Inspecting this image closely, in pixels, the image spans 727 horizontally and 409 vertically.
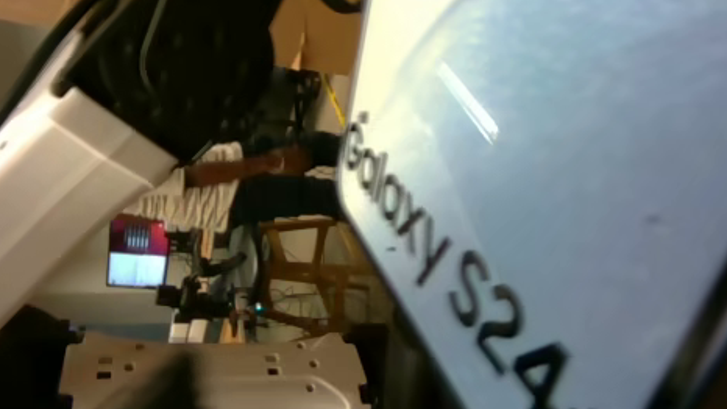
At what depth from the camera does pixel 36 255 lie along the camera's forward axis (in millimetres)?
234

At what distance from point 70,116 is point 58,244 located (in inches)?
2.69

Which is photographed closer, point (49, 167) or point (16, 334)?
point (49, 167)

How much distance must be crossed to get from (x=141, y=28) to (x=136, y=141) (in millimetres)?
48

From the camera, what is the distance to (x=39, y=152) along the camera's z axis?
20.8 centimetres

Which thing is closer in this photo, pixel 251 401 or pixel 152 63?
pixel 152 63

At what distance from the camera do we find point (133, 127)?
0.693ft

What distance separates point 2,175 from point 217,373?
0.193m

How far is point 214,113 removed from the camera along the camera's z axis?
0.213 m

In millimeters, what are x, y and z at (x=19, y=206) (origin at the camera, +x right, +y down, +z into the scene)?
(-156, 1, 219)

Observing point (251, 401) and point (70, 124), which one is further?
point (251, 401)

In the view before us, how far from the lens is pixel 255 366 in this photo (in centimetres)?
35.4

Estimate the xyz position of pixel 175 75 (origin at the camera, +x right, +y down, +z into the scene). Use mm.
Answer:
(-78, -54, 204)

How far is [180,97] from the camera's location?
8.17 inches

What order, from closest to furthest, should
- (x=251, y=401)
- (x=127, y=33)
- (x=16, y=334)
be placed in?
1. (x=127, y=33)
2. (x=16, y=334)
3. (x=251, y=401)

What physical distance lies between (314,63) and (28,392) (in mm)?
631

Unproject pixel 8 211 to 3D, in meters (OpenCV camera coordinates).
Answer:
(-0.162, 0.003, 0.219)

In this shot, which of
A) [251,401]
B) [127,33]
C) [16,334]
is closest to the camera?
[127,33]

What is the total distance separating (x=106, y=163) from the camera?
217 mm

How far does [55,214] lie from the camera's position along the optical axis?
22.5 cm

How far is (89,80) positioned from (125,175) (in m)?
0.044

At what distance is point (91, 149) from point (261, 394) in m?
0.209

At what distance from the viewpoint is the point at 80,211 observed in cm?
22.7
